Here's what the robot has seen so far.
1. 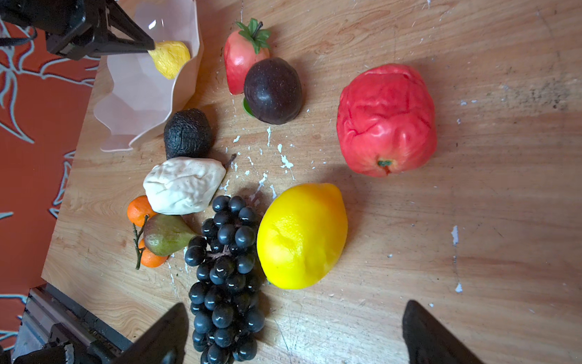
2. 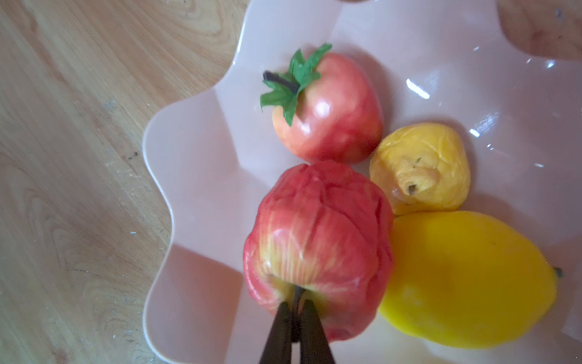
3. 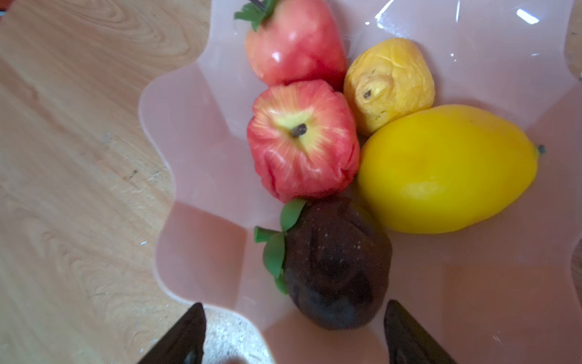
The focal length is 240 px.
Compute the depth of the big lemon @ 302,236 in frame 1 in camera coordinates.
Approximately 6.8 in

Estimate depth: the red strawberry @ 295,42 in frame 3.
Approximately 5.3 in

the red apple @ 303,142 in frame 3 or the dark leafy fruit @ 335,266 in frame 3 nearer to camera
The dark leafy fruit

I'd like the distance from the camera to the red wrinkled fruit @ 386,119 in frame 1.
Approximately 5.6 in

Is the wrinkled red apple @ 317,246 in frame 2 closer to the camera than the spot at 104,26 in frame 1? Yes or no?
Yes

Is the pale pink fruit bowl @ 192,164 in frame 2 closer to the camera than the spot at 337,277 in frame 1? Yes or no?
Yes

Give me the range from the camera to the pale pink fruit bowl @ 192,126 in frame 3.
Approximately 6.6 in

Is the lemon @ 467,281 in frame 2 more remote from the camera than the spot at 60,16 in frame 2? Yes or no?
No

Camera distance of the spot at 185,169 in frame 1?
Approximately 11.0 in

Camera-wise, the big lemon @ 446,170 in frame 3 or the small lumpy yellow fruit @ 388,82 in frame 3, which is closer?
The big lemon

